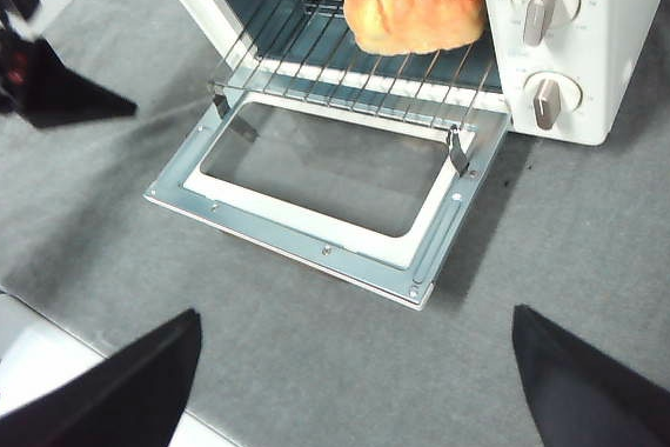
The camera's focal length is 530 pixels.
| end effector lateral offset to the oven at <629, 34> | 17.2 cm right |
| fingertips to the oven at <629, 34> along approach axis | 24.5 cm |
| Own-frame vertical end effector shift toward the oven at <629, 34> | up |
